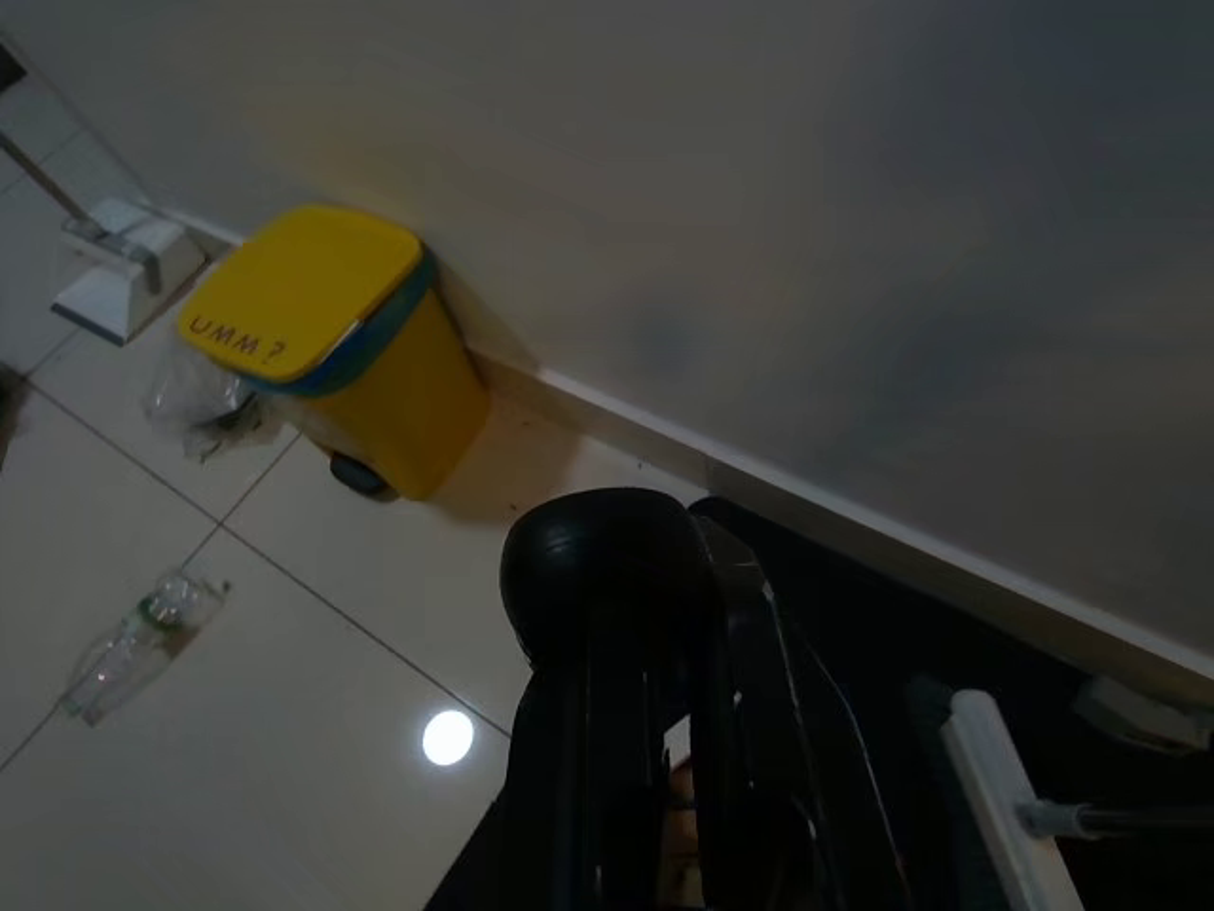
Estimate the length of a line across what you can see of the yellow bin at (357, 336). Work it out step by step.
Real size ≈ 19.2 cm
Endpoints: (304, 405), (426, 250)
Size in the image = √((426 - 304)² + (405 - 250)²) = 197 px
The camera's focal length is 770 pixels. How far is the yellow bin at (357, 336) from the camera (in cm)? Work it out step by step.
Depth = focal length · real size / size in the image = 770 · 19.2 / 197 = 75.0 cm
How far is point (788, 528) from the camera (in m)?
0.778
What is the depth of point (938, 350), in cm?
46.0
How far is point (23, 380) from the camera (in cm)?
113.1
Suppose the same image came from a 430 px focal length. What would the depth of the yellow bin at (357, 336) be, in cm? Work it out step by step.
Depth = focal length · real size / size in the image = 430 · 19.2 / 197 = 41.9 cm
